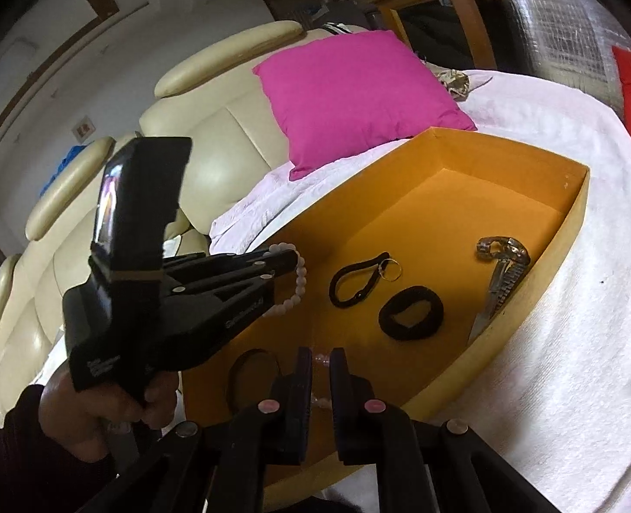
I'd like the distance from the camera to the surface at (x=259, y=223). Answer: 446 mm
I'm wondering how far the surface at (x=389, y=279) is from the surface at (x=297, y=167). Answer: 368 mm
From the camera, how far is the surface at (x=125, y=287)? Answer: 83 mm
